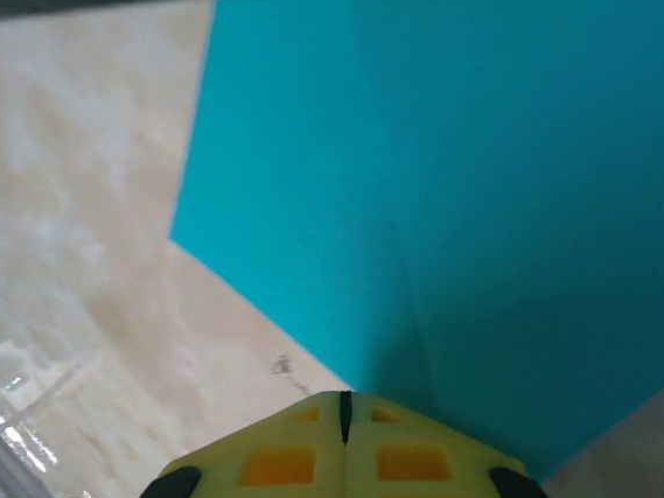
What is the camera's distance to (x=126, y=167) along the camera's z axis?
124 mm

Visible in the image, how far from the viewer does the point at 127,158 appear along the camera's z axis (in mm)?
122

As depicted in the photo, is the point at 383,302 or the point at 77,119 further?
the point at 77,119

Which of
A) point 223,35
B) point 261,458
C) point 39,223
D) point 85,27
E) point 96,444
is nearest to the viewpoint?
point 261,458

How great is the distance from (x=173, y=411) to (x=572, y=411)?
12.3 centimetres

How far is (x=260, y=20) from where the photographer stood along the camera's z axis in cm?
8.5

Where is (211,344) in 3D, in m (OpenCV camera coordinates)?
(-0.033, 0.026, 0.127)

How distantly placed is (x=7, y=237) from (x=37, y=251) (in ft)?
0.077

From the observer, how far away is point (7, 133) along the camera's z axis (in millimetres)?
156

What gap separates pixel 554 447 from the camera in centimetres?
7.8

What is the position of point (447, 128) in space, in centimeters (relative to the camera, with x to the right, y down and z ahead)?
(1.8, -1.9, 7.2)

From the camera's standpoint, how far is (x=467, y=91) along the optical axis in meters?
0.068

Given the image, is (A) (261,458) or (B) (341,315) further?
(B) (341,315)

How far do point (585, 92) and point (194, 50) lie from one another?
0.076 meters

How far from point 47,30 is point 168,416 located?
0.122 metres

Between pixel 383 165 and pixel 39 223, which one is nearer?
pixel 383 165

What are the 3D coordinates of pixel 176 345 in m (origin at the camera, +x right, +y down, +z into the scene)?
(-0.046, 0.029, 0.137)

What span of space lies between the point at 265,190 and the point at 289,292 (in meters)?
0.023

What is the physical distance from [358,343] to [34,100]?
124 mm

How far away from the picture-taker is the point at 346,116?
81mm

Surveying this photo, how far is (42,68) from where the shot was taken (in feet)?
0.433

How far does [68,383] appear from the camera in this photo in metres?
0.197

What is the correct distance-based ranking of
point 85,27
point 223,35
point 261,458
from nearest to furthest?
1. point 261,458
2. point 223,35
3. point 85,27
